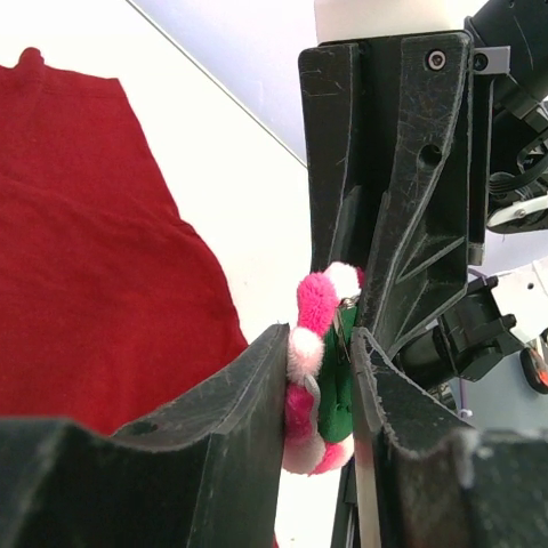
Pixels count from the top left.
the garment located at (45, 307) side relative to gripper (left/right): left
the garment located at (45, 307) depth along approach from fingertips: 10.5 centimetres
